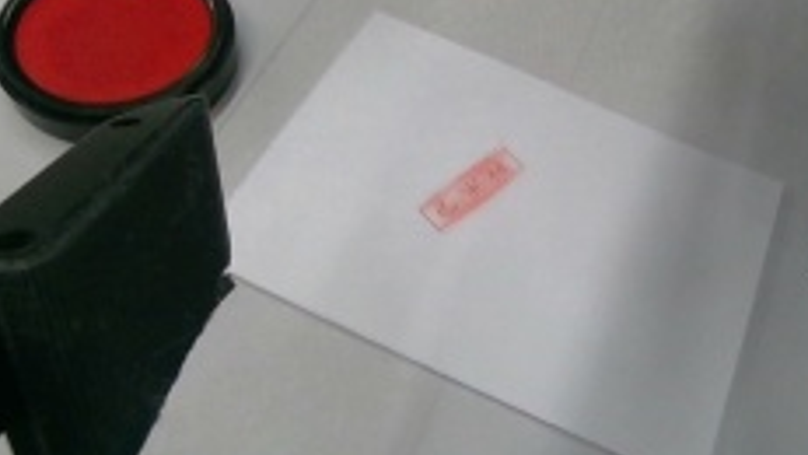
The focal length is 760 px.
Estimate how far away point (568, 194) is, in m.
0.233
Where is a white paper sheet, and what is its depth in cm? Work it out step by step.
Position in the image: (571, 302)
Endpoints: (281, 136), (743, 338)
Size in pixels = sqrt((743 - 281)^2 + (338 - 136)^2) = 504 px
Physical size ≈ 14.8 cm
Depth = focal length * physical size / size in pixels = 760 * 14.8 / 504 = 22.3 cm
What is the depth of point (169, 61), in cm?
22.3
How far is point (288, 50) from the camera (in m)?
0.247
